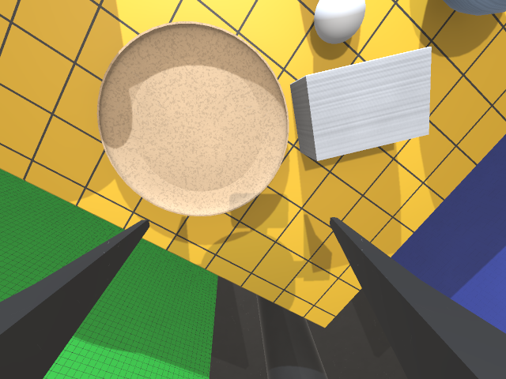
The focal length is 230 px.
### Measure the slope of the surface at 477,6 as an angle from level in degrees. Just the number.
88

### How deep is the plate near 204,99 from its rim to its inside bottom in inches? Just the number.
0.4

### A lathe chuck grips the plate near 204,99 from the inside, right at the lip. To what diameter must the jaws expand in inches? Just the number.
5.2

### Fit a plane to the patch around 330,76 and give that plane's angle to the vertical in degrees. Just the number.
90

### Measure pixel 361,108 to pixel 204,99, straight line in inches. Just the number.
4.2

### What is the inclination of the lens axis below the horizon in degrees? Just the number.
71

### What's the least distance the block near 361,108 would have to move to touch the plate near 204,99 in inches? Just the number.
0.3

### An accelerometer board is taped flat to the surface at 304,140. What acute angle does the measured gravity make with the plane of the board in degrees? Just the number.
0

